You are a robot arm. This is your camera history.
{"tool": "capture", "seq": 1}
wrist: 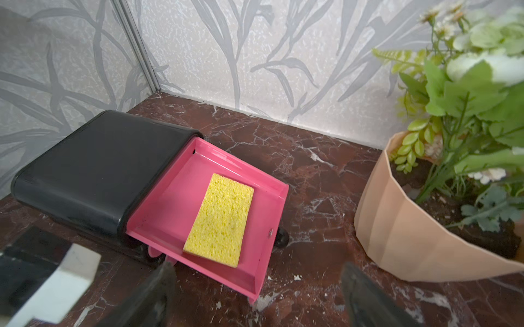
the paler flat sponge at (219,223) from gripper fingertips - 19.1cm
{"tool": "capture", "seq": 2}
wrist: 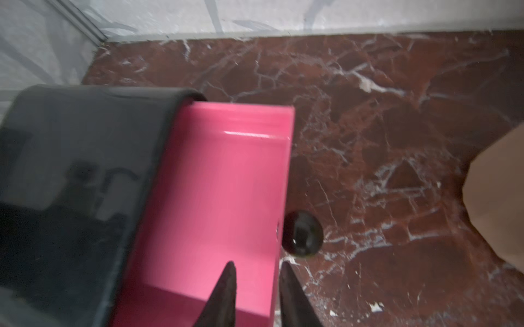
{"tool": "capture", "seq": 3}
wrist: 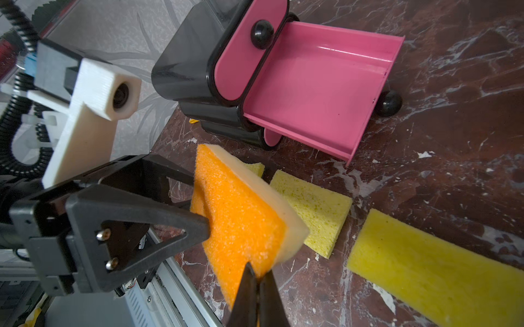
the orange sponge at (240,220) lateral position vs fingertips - left by 0.9cm
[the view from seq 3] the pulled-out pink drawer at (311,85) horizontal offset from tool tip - right by 8.6cm
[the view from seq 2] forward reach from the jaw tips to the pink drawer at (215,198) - 7.1cm
